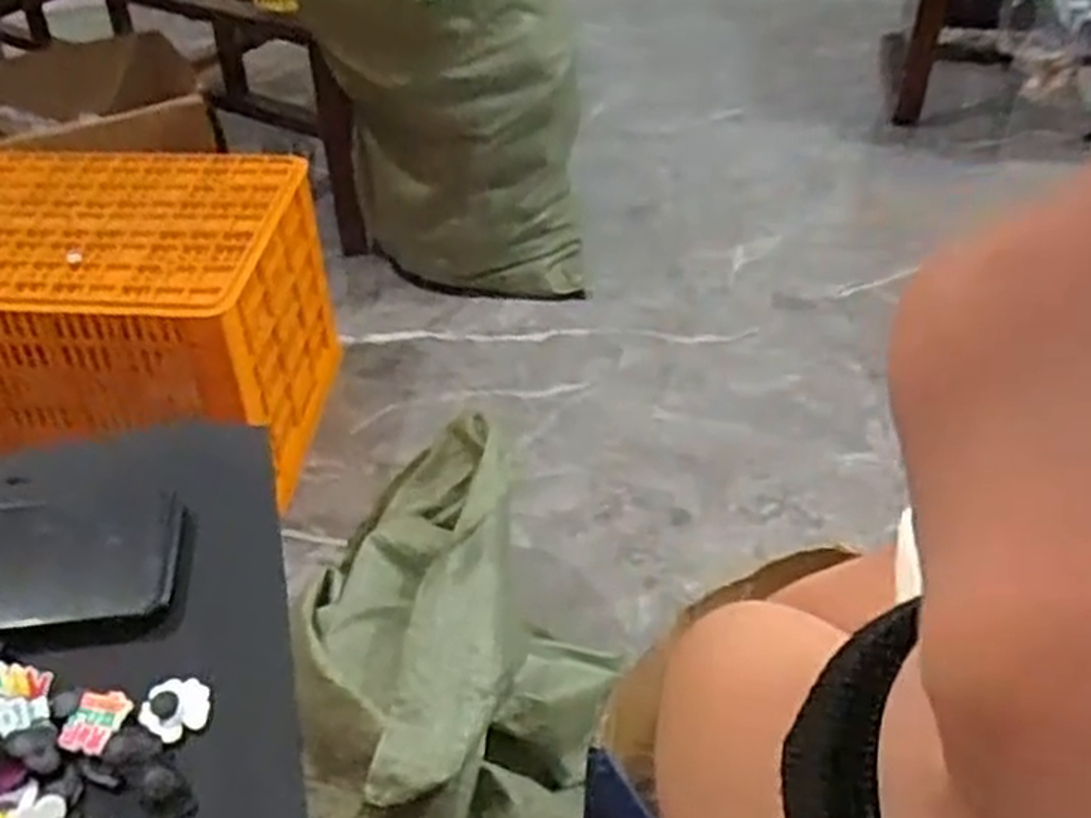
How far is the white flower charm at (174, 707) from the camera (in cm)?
41.2
